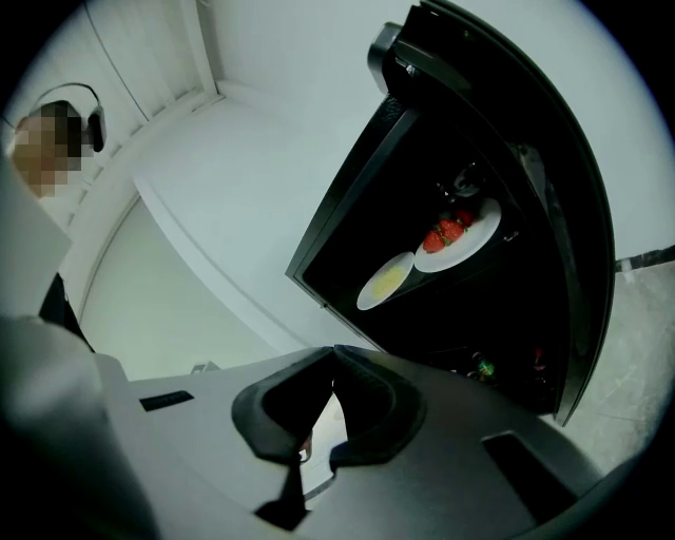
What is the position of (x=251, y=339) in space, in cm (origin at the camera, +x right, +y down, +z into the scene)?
(-40.6, 33.9, 67.1)

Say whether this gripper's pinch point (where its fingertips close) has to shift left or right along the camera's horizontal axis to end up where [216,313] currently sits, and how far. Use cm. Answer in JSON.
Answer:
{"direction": "left", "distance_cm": 57.8}

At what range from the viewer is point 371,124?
0.109m

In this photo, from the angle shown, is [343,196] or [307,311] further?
[307,311]

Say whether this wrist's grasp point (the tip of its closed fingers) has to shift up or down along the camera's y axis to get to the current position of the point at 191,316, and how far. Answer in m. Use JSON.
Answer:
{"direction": "down", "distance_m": 0.194}

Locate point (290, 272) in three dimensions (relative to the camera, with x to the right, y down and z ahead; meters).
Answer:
(-0.095, 0.009, 0.321)

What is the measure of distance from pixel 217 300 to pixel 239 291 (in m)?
0.137

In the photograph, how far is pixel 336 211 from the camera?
18.2 centimetres

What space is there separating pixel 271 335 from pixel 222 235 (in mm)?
548

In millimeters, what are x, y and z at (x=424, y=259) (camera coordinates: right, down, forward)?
(133, -12, 222)

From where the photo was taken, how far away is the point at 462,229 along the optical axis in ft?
0.591

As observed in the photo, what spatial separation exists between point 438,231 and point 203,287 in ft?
3.108

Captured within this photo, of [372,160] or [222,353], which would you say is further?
[222,353]

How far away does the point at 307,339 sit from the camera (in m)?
0.704

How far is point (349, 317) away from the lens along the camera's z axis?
32.8 cm

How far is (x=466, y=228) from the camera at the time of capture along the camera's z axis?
0.176m

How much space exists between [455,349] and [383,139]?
40.6 centimetres

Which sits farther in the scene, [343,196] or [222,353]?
[222,353]

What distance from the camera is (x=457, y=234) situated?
0.601 ft

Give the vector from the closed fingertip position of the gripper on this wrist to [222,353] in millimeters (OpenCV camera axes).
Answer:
(-556, 368, 520)

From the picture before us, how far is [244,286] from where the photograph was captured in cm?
67.7

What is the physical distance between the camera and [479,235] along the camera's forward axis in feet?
0.498

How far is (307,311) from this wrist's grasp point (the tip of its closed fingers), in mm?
649

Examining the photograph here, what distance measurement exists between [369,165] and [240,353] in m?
0.878

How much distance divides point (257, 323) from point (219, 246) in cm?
42.0
